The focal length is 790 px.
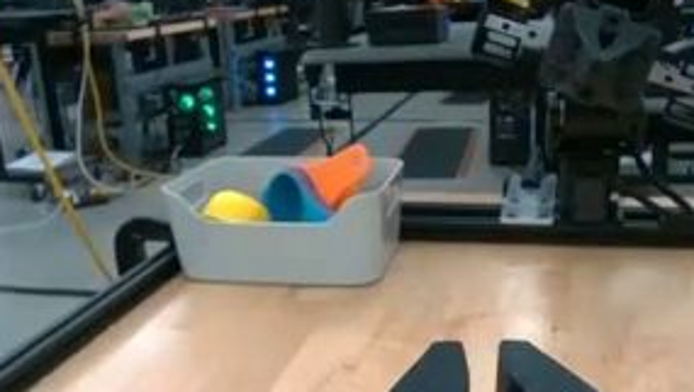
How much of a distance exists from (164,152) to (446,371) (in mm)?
5068

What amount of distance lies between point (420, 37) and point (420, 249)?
1.780ft

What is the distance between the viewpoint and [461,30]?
4.097ft

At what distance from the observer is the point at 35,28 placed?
4429 millimetres

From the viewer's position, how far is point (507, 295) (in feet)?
2.033

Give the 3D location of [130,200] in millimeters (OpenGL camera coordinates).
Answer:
(-1107, -32, -4179)

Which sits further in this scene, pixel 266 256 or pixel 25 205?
pixel 25 205

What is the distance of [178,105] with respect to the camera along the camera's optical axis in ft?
16.807

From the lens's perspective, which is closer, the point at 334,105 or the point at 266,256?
the point at 266,256

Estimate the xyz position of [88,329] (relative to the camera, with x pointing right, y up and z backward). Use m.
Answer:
(-0.189, -0.099, -0.591)

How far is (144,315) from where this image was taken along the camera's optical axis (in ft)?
2.069

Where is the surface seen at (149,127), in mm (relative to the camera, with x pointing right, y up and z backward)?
(-1207, 413, -5038)

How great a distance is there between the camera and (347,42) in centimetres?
124.4

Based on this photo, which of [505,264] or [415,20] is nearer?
[505,264]

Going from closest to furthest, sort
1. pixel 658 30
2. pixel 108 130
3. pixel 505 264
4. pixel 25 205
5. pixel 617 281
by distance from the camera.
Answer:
pixel 658 30 → pixel 617 281 → pixel 505 264 → pixel 25 205 → pixel 108 130

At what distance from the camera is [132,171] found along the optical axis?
15.026ft

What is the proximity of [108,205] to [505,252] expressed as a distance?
3673 mm

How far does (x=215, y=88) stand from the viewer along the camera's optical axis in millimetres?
5391

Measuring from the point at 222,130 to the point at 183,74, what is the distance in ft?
1.406

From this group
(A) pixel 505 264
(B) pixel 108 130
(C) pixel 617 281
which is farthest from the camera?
(B) pixel 108 130

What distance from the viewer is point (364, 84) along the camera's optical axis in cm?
119.1

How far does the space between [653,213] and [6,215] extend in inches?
155.12

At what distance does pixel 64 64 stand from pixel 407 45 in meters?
3.943
